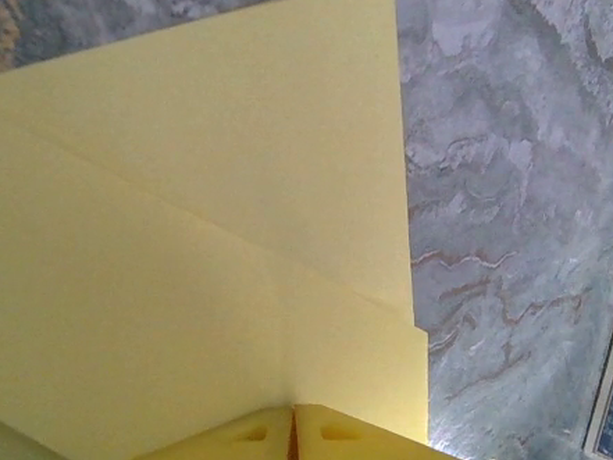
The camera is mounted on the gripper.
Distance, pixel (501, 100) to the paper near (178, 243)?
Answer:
8.2 centimetres
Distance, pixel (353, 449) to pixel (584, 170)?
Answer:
12.6 centimetres
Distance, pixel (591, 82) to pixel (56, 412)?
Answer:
15.1 centimetres
